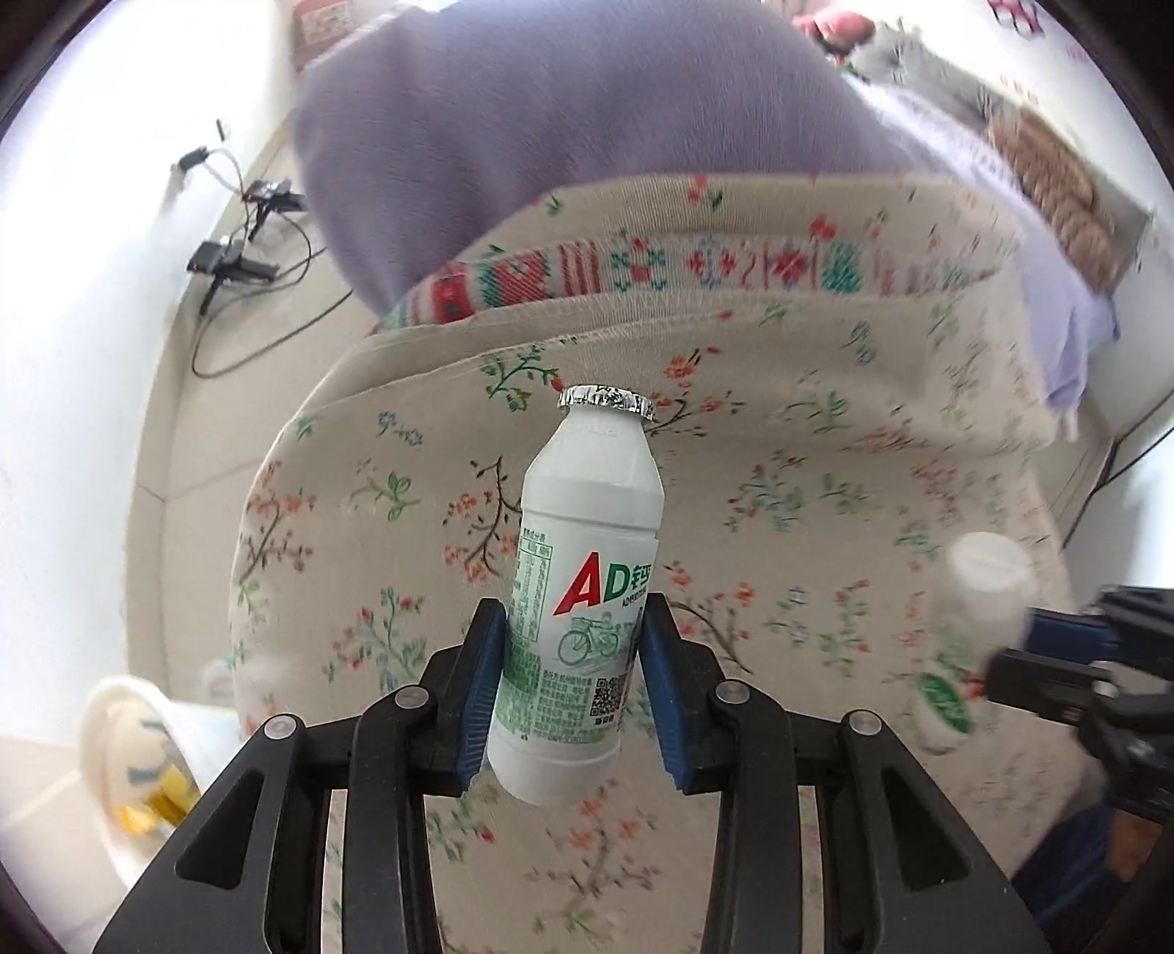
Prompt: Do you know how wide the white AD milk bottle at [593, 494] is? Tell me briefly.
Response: The white AD milk bottle at [593, 494] measures 3.2 centimeters across.

